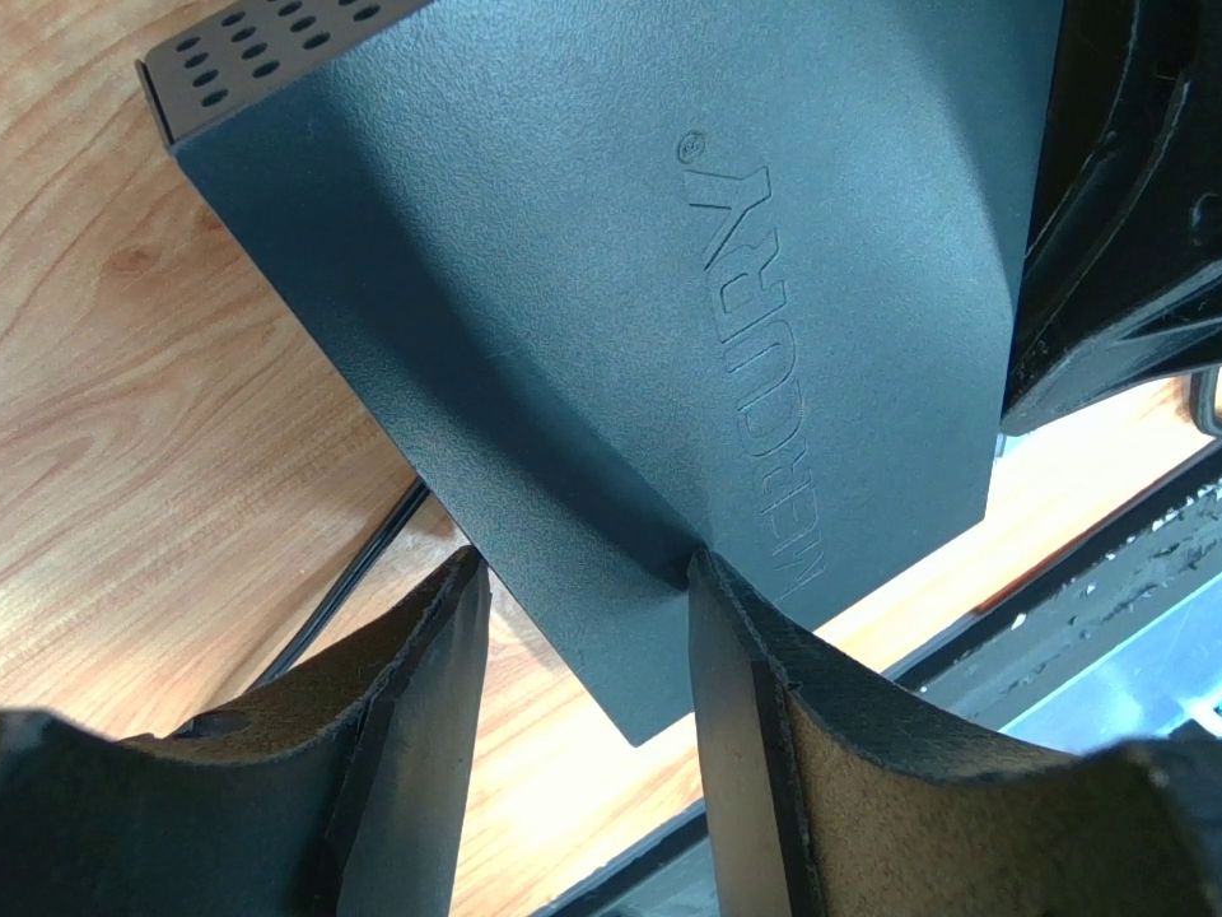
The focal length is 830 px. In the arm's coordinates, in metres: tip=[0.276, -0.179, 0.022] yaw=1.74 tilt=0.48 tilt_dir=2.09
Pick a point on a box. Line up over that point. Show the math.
Box: at (583, 611)
Spot straight below the gripper: (586, 571)
Offset right in the image ≈ -0.003 m
Offset up in the image ≈ -0.001 m
Image right, in the arm's axes = (cos(yaw), sin(yaw)) = (cos(1.74), sin(1.74)) = (-0.168, 0.986)
Image up, in the arm's axes = (-sin(yaw), cos(yaw)) = (-0.986, -0.168)
Move = offset right × image right + offset up × image up = -0.003 × (-0.168, 0.986) + (-0.001) × (-0.986, -0.168) = (0.001, -0.003) m
Target = tip + move = (0.276, -0.179) + (0.001, -0.003) = (0.277, -0.182) m
Length of the move = √(0.001² + (-0.003)²) = 0.003 m
Lined up before the move (within 0.02 m)? 0.003 < 0.02, so yes
